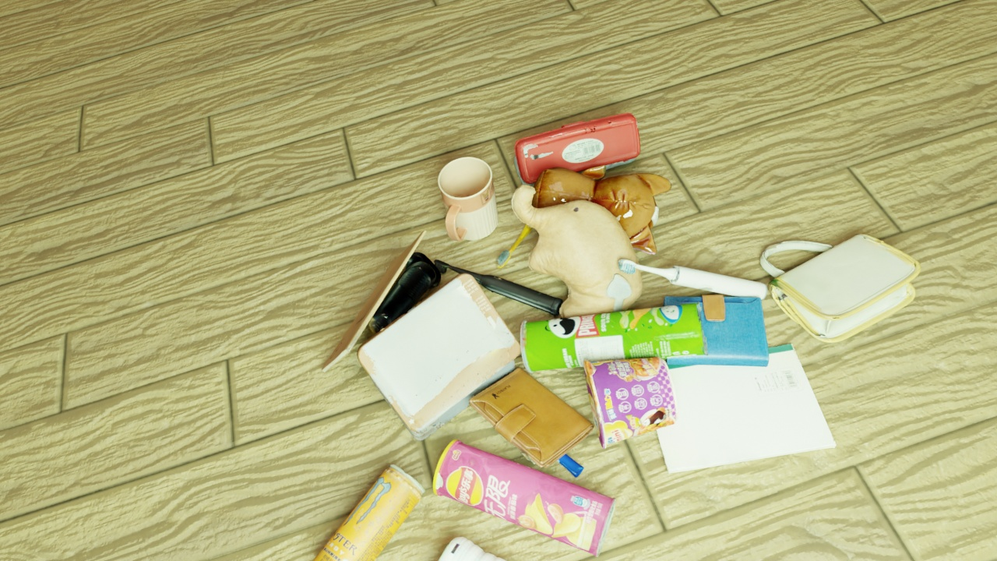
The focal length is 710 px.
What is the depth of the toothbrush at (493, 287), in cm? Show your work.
Edges: (434, 263), (560, 308)
Real size across the line of sight: about 19.9 cm
Apparent size = sqrt((560 - 434)^2 + (308 - 263)^2) = 134 px
Distance = focal length * real size / apparent size = 710 * 19.9 / 134 = 105.4 cm
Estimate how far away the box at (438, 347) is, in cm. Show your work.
Edges: (384, 397), (498, 314)
Real size across the line of sight: about 18.3 cm
Apparent size = sqrt((498 - 384)^2 + (397 - 314)^2) = 141 px
Distance = focal length * real size / apparent size = 710 * 18.3 / 141 = 92.1 cm
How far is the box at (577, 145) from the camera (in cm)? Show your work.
Edges: (516, 160), (639, 136)
Real size across the line of sight: about 20.7 cm
Apparent size = sqrt((639 - 516)^2 + (160 - 136)^2) = 125 px
Distance = focal length * real size / apparent size = 710 * 20.7 / 125 = 117.6 cm
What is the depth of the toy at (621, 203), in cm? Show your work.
Edges: (534, 187), (657, 214)
Real size across the line of sight: about 18.8 cm
Apparent size = sqrt((657 - 534)^2 + (214 - 187)^2) = 126 px
Distance = focal length * real size / apparent size = 710 * 18.8 / 126 = 105.9 cm
